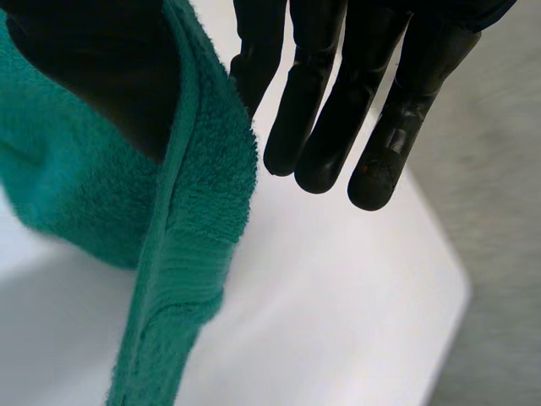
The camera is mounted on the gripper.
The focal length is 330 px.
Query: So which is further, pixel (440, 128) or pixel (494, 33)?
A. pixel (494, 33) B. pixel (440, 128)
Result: B.
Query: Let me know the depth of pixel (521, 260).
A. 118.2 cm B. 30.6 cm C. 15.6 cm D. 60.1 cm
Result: D.
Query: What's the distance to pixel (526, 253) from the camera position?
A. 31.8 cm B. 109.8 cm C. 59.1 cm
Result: C.
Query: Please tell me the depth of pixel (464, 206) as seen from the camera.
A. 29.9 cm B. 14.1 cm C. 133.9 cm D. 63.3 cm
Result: D.
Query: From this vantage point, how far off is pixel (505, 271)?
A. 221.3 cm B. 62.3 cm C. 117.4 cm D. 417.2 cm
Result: B.
